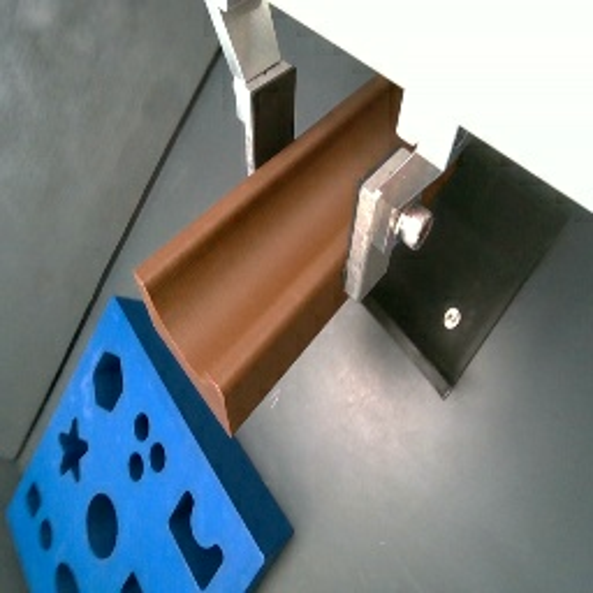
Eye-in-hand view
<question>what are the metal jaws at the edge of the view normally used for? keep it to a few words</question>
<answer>gripping and holding objects</answer>
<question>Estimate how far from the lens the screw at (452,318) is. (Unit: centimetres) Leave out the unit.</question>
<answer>25.2</answer>
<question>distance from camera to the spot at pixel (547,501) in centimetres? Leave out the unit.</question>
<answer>22.8</answer>
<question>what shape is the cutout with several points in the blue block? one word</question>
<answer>star</answer>
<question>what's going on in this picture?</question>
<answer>a gripper is holding a brown grooved piece above a grey surface, next to a blue block with cutouts in it.</answer>
